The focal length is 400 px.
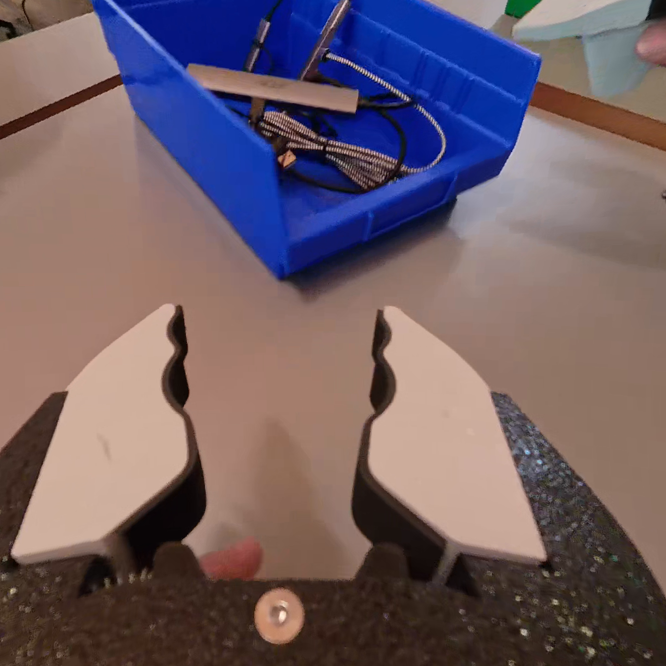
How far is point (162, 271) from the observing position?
26.9 cm

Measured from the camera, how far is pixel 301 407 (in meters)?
0.23

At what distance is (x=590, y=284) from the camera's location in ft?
1.05

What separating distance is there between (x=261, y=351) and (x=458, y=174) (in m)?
0.19

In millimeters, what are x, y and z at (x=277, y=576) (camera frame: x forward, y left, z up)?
(179, 28, -112)

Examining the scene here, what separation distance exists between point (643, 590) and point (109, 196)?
14.34 inches

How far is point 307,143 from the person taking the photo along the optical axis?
0.35m

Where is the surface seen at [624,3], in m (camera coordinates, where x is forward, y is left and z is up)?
(0.202, -0.126, 0.147)

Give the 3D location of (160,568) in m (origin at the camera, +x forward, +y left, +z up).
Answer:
(0.053, 0.025, -0.033)

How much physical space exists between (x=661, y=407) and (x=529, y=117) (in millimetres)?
332

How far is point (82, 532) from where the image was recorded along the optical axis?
56 millimetres

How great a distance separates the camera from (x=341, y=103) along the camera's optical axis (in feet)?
0.92

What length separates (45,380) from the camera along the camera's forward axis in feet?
0.69

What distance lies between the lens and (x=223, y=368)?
23.5cm

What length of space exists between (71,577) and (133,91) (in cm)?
40.5

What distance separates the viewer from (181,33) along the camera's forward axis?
1.192 feet
